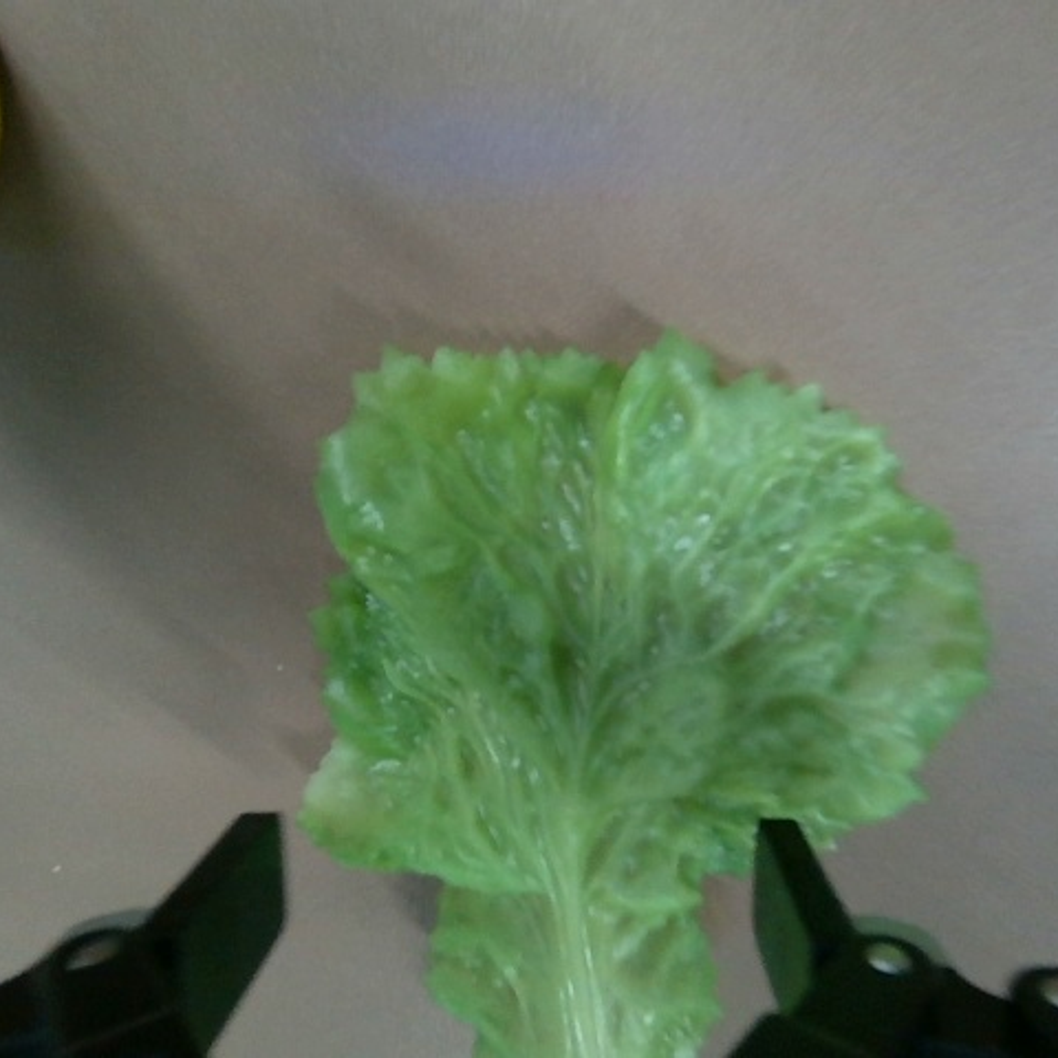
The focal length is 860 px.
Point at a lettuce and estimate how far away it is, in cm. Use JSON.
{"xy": [649, 611], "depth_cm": 13.8}
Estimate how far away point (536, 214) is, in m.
0.140
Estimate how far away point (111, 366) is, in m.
0.159
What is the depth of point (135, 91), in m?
0.143
